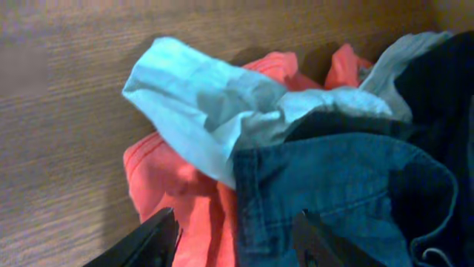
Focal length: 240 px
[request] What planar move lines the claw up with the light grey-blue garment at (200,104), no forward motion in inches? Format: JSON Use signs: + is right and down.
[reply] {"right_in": -0.9, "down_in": -0.8}
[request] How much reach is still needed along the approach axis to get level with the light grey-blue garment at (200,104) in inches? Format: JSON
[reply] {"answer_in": 3.3}
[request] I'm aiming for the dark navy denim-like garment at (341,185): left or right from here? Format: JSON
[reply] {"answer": "right"}
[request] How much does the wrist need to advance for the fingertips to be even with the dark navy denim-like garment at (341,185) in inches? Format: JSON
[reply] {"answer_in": 1.6}
